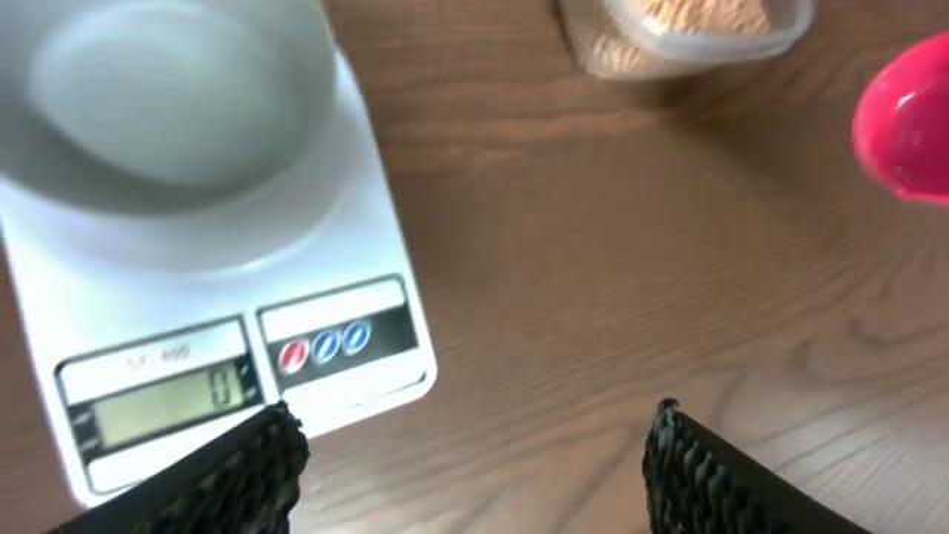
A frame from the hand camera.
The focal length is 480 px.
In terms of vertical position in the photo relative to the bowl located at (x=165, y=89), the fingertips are further down.
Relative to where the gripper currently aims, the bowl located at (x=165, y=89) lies 5 inches to the left and 2 inches up.
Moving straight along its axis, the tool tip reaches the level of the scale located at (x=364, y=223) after 6 inches.
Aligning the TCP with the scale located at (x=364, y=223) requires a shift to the left.
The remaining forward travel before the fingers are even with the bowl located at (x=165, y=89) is 5 inches.
